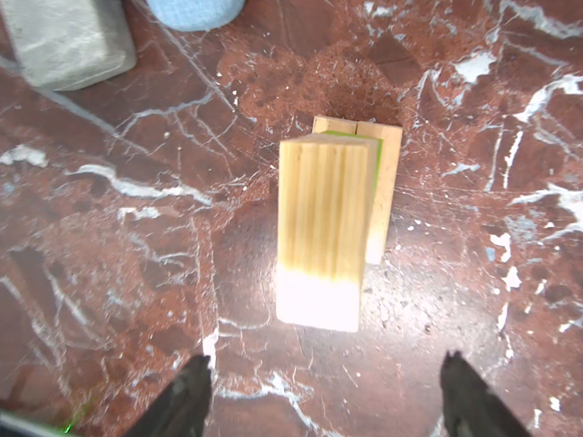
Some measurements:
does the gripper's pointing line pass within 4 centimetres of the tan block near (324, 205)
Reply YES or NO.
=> YES.
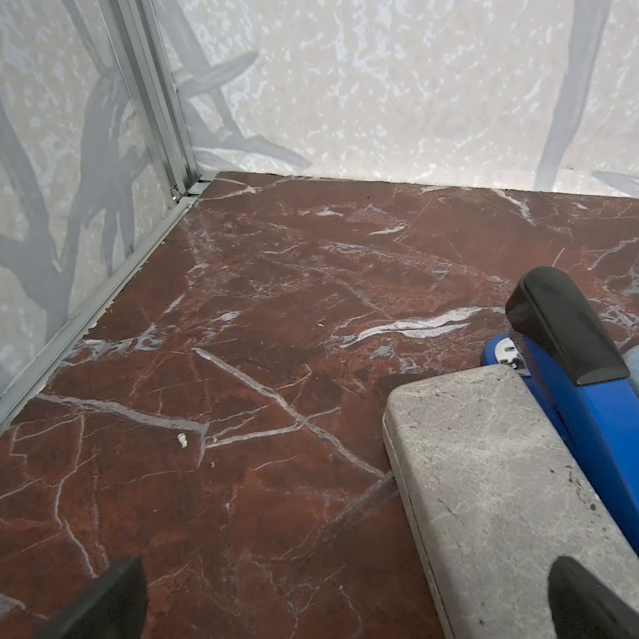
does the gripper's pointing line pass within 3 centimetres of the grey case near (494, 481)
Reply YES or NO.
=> NO.
